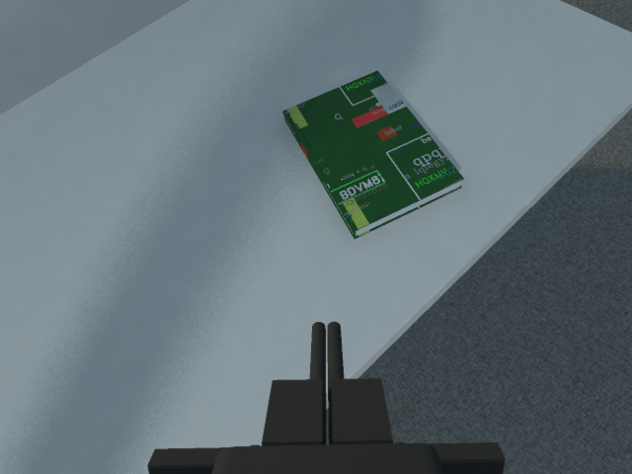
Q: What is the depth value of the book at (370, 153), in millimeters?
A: Approx. 444 mm.
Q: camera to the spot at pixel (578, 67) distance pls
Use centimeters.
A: Approx. 48 cm.
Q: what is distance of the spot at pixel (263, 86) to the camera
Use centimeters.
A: Approx. 53 cm.
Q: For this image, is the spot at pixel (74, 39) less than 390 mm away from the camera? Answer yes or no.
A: No.
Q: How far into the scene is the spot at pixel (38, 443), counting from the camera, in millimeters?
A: Approx. 370 mm.
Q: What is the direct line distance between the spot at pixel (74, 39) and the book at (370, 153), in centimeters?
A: Approx. 54 cm.
